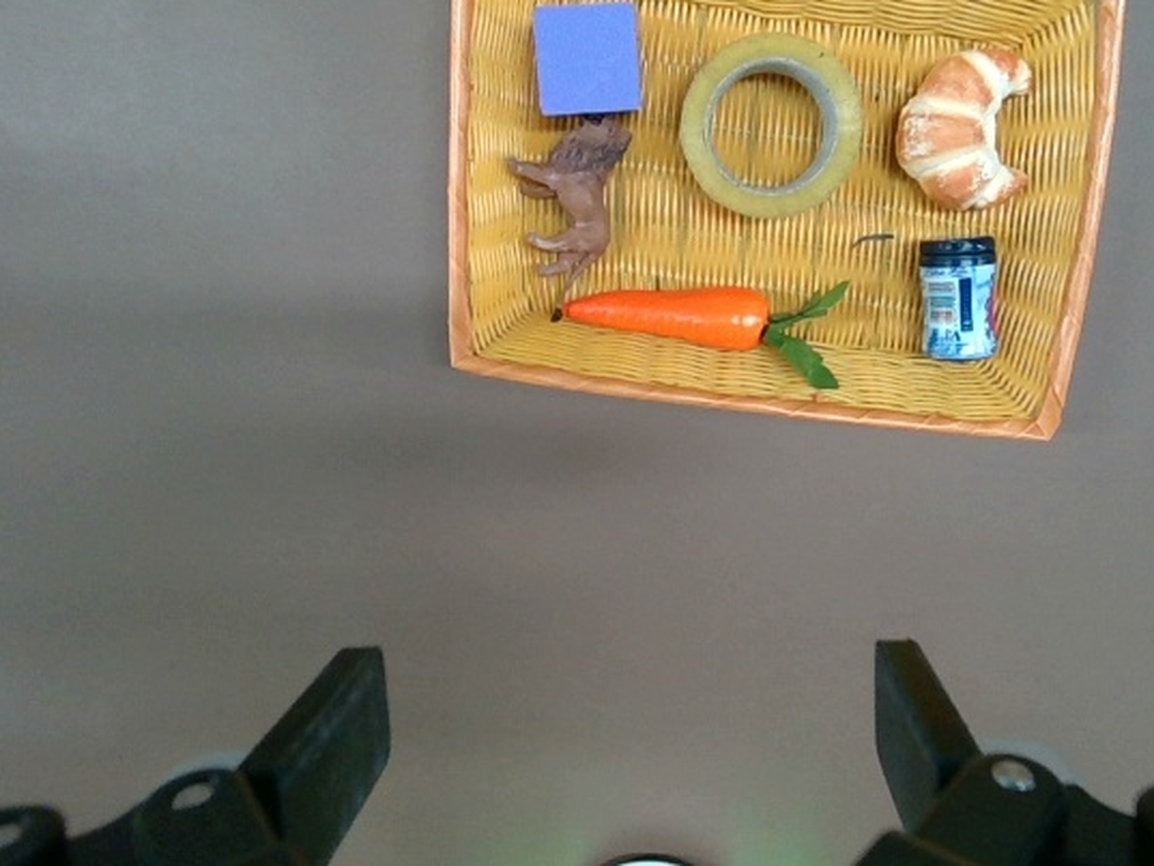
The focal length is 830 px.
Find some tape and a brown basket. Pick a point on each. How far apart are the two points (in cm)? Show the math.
Tape: at (796, 59), depth ≈ 50.0 cm
Brown basket: at (895, 5), depth ≈ 51.3 cm
Difference across the image ≈ 7.4 cm
Depth difference = 51.3 - 50.0 = 1.3 cm
Straight-line distance = sqrt(difference across the image^2 + depth difference^2) = sqrt(7.4^2 + 1.3^2) = 7.5 cm
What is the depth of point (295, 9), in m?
0.55
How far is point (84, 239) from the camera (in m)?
0.58
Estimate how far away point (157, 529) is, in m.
0.62
